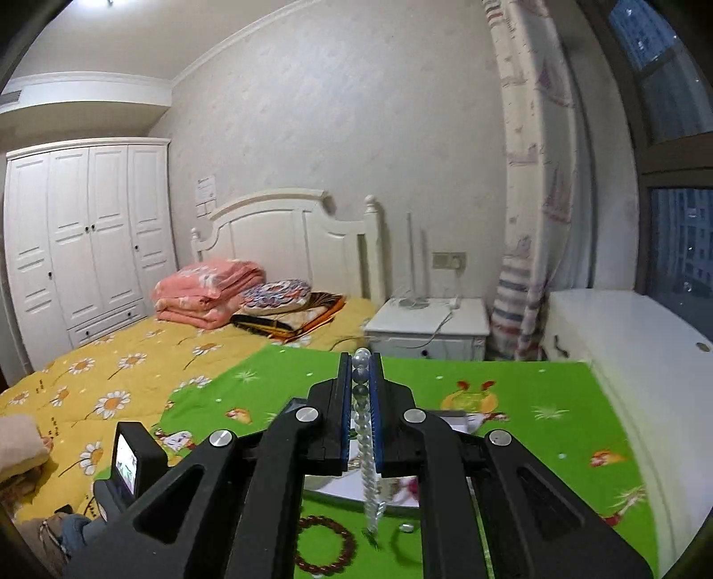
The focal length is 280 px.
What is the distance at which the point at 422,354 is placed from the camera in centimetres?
110.3

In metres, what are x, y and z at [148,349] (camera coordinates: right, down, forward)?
(-1.092, 0.286, 1.105)

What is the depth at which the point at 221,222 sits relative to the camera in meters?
1.786

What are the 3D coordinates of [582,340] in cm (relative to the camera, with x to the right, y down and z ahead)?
(52.4, 10.7, 48.1)

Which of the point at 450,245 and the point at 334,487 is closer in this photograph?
the point at 334,487

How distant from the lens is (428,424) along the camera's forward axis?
0.071 meters

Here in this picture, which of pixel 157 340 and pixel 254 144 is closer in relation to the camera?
pixel 157 340

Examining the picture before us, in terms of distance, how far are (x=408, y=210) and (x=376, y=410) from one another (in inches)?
55.08

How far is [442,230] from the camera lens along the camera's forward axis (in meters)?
1.340

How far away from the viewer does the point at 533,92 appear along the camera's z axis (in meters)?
0.530

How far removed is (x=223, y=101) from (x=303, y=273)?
156.3 centimetres

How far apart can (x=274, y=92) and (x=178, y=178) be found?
48.24 inches

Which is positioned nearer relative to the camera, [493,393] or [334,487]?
[334,487]

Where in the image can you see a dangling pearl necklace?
(370,468)

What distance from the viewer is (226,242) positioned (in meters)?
1.825

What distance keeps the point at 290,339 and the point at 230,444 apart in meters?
1.133

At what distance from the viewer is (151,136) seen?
1.988 m

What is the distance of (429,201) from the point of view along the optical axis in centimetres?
132.1
